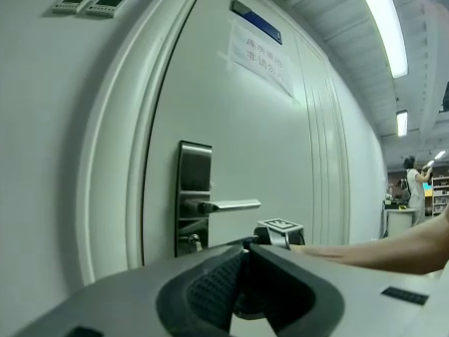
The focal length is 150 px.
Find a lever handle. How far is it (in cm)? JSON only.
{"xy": [230, 206], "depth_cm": 25.9}
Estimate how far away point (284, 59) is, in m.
0.534
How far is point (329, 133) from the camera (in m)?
0.691
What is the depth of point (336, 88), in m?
0.875
